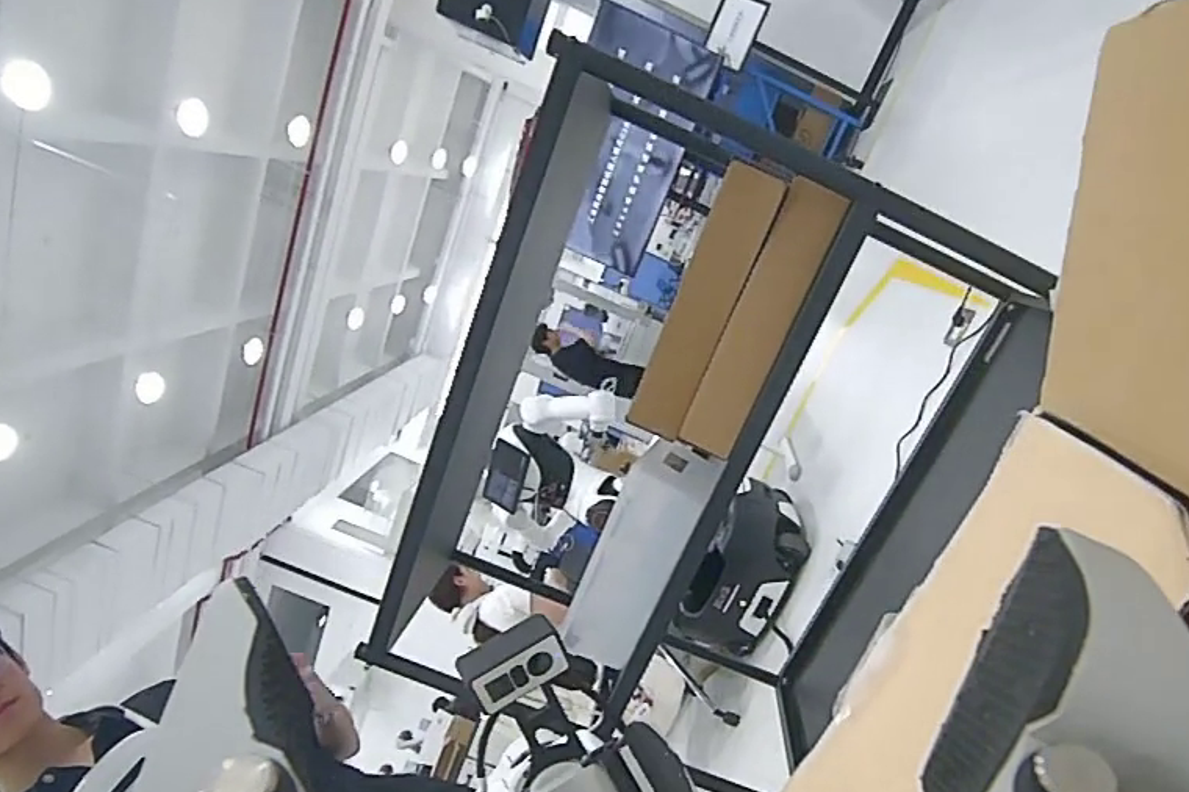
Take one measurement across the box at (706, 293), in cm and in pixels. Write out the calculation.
Actual size ~ 30.0 cm
Edge pixels: (647, 429), (760, 171)
Size in the image = sqrt((760 - 647)**2 + (429 - 171)**2) = 282 px
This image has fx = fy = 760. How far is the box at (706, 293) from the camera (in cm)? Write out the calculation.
Distance = focal length * actual size / size in the image = 760 * 30.0 / 282 = 80.9 cm
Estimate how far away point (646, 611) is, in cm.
93.7
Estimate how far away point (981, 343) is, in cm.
114.7
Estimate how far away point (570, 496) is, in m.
2.339
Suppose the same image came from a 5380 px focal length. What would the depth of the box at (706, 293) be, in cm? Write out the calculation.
Distance = focal length * actual size / size in the image = 5380 * 30.0 / 282 = 572.3 cm
